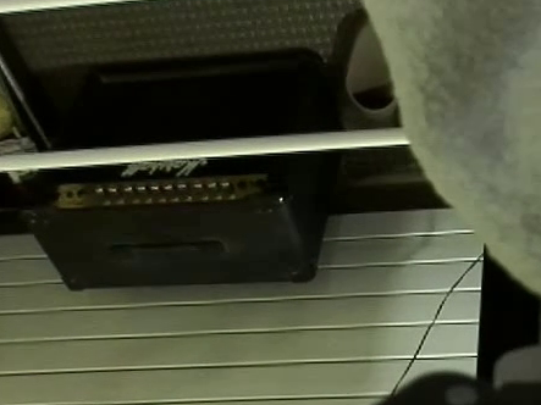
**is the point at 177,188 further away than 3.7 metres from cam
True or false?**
false

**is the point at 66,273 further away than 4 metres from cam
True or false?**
false

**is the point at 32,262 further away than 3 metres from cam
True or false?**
false

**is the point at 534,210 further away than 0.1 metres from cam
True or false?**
true

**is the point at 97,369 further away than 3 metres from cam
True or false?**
false

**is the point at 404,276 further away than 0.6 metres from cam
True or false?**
true

